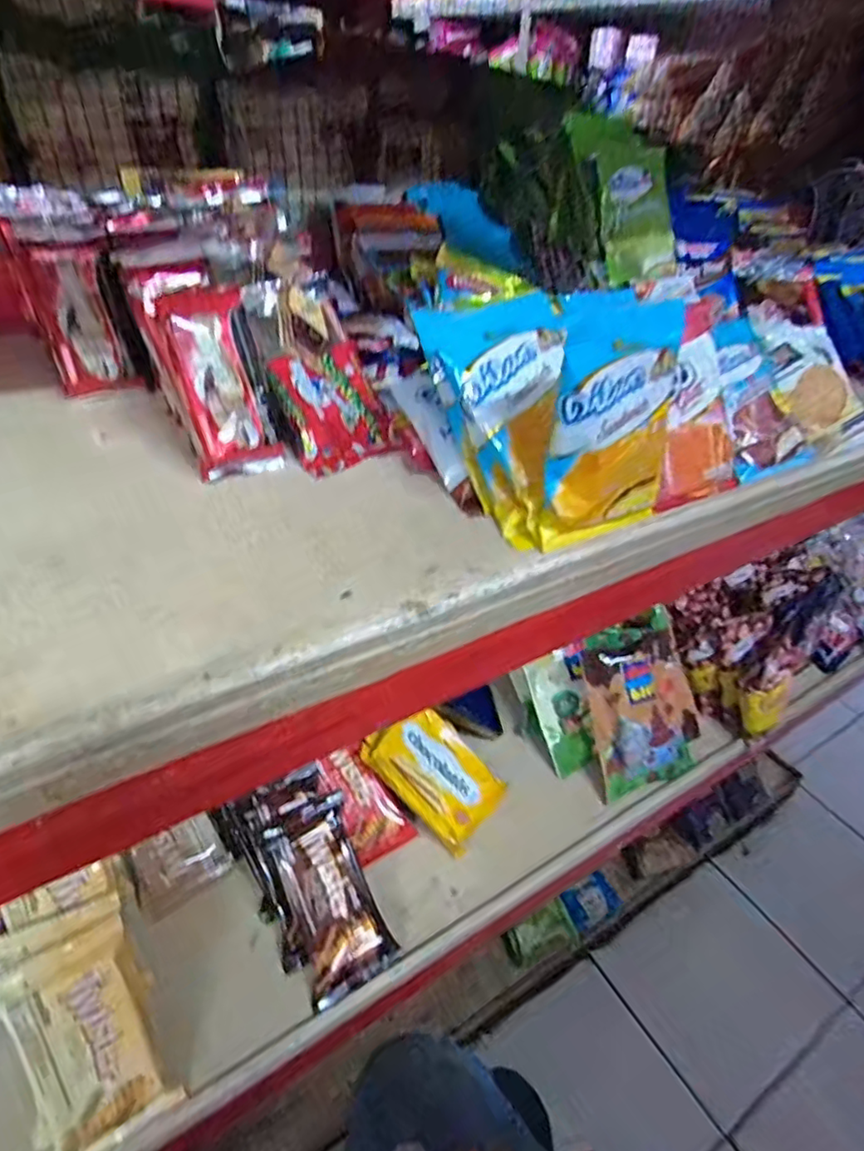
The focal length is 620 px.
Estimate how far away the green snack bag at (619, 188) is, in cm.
47.0
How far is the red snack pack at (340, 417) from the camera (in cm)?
34.5
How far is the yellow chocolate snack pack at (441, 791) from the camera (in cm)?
60.5
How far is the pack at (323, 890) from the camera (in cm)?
50.3
